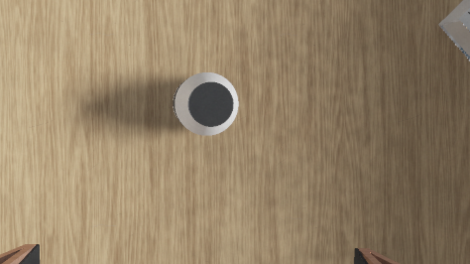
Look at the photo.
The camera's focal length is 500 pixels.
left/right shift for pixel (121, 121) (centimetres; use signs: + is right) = -7.6
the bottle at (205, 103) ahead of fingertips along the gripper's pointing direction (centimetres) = 18.5
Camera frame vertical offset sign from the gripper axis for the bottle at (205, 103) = up
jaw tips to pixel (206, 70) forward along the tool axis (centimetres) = 29.0
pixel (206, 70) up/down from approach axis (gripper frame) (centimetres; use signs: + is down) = -4.3
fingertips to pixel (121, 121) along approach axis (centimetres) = 27.8
